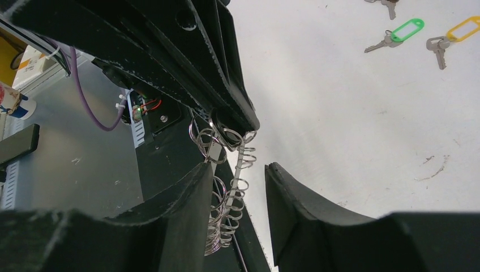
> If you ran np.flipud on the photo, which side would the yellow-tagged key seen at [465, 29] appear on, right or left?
Right
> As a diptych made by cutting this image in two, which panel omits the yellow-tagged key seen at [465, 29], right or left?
Left
